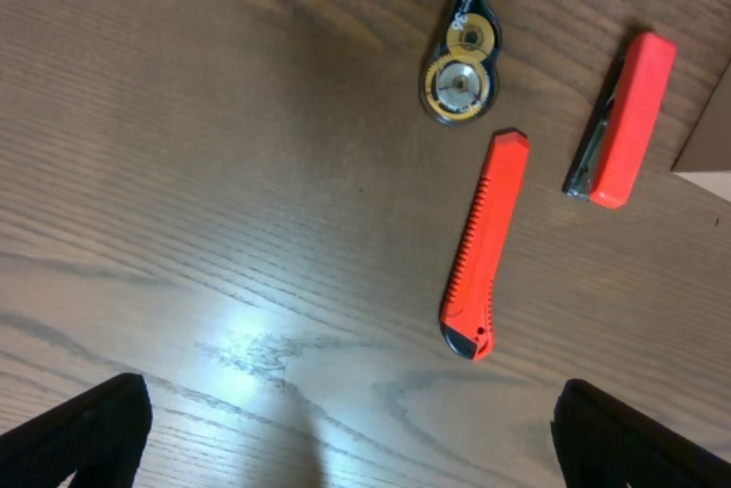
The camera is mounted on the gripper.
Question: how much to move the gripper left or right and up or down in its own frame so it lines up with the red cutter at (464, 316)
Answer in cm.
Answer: 7.5 centimetres to the right / 9.4 centimetres down

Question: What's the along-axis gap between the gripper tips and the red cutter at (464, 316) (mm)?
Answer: 164 millimetres

